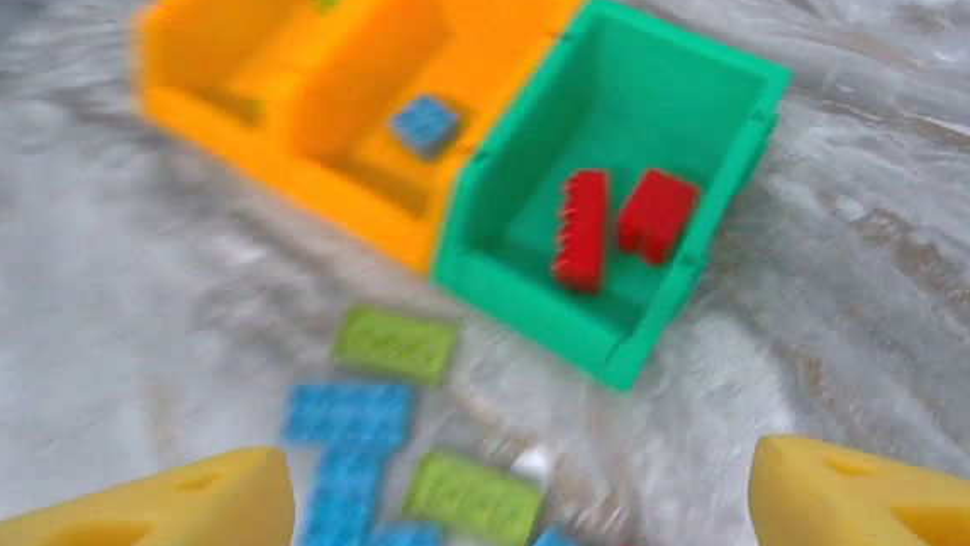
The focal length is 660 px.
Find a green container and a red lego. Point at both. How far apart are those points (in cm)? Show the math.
Green container: at (636, 94), depth: about 40.5 cm
Red lego: at (655, 214), depth: about 36.0 cm
Gap in the image plane: about 7.4 cm
Depth gap = 40.5 - 36.0 = 4.5 cm
Straight-line distance = sqrt(gap in the image plane^2 + depth gap^2) = sqrt(7.4^2 + 4.5^2) = 8.7 cm
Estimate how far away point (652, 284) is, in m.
0.37
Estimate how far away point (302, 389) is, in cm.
34.9
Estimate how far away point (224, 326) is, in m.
0.39
